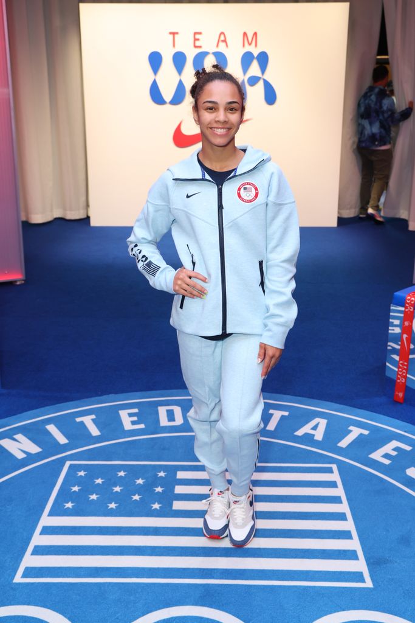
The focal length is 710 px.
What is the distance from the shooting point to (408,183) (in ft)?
27.6

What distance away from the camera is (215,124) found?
2.18 meters

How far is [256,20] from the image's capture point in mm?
7676

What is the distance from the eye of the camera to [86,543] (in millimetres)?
2520

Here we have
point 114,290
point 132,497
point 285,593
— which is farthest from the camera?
point 114,290

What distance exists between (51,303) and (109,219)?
9.84 feet

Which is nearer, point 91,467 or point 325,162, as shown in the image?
point 91,467

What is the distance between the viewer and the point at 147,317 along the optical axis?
199 inches

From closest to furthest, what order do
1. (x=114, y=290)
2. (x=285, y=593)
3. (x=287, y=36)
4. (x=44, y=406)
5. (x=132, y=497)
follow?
(x=285, y=593) → (x=132, y=497) → (x=44, y=406) → (x=114, y=290) → (x=287, y=36)

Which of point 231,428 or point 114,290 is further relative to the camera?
point 114,290

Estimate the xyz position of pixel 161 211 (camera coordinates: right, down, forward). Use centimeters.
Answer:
(-15, -33, 237)

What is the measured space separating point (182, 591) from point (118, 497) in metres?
0.62

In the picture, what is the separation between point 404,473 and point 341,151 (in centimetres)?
635

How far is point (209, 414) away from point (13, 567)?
2.74 ft

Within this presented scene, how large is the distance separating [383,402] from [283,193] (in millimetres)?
1821

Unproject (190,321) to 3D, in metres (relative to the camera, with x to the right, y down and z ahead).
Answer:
(-0.06, 0.03, 2.30)

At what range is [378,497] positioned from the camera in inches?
110

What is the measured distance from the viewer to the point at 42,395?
3777 mm

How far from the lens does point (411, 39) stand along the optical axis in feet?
26.0

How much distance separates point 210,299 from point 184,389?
166cm

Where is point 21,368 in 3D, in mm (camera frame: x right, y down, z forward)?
(-1091, 337, 4156)

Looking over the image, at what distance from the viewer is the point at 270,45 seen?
777cm
